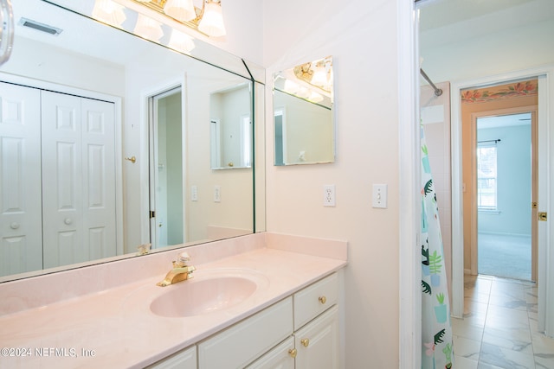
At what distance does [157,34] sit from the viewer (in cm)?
124

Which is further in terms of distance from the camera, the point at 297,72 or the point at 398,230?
the point at 297,72

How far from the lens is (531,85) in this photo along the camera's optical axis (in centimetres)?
305

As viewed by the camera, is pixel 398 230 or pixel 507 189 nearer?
pixel 398 230

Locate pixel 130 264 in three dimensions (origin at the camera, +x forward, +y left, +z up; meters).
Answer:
(1.11, 0.58, -0.32)

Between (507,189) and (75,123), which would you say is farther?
(507,189)

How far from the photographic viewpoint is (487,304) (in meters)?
2.78

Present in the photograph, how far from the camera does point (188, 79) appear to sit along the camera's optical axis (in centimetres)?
142

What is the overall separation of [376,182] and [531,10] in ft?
6.74

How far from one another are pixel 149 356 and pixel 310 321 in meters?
0.71

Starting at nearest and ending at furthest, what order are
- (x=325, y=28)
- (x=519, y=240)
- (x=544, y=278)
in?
1. (x=325, y=28)
2. (x=544, y=278)
3. (x=519, y=240)

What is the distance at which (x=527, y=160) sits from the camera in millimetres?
5879

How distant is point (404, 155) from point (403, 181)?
11 cm

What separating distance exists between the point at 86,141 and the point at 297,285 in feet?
3.16

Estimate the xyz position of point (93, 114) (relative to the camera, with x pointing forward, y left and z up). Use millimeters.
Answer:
(1062, 697, 267)

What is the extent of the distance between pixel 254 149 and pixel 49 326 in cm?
129

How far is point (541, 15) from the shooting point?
2115 millimetres

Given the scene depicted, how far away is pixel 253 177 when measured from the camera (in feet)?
5.79

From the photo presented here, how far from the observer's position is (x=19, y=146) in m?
0.89

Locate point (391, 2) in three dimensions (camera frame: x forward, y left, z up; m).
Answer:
(1.29, -0.53, 0.84)

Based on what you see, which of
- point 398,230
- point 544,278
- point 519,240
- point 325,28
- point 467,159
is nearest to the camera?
point 398,230

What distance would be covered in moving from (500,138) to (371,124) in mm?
6535

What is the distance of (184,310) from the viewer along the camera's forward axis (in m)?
1.11
